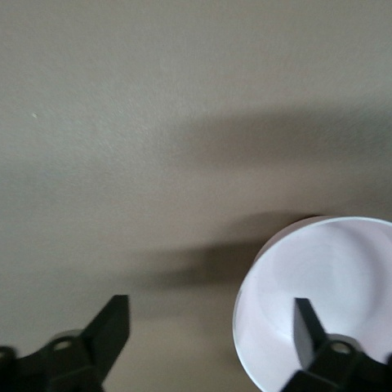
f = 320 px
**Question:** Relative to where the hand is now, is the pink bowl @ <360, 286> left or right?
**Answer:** right

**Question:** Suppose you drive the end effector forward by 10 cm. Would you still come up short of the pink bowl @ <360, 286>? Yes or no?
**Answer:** no

